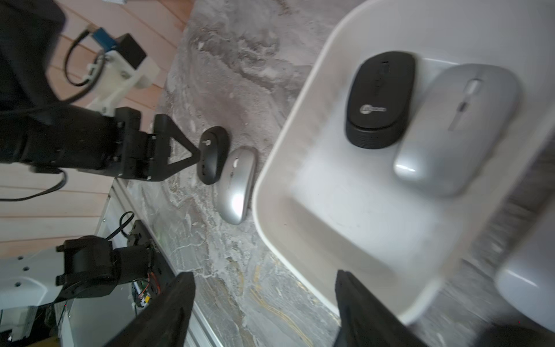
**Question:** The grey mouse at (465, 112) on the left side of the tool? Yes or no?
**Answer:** No.

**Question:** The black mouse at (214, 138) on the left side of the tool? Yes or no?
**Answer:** Yes.

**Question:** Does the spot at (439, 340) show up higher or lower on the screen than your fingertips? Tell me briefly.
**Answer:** In the shot, the spot at (439, 340) appears lower than the fingertips.

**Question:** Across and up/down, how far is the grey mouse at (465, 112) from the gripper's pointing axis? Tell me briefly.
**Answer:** Go 163 mm right and 57 mm up.

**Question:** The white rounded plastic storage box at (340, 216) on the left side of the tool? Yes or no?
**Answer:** No.

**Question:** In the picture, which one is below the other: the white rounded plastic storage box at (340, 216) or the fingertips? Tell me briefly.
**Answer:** The fingertips appear below the white rounded plastic storage box at (340, 216) in the picture.

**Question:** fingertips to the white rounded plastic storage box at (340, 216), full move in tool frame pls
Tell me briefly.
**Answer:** It's 83 mm right, 55 mm down and 116 mm forward.

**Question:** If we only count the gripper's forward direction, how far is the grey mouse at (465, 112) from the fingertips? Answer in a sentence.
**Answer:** Moving straight along its axis, the tool tip reaches the level of the grey mouse at (465, 112) after 101 mm.

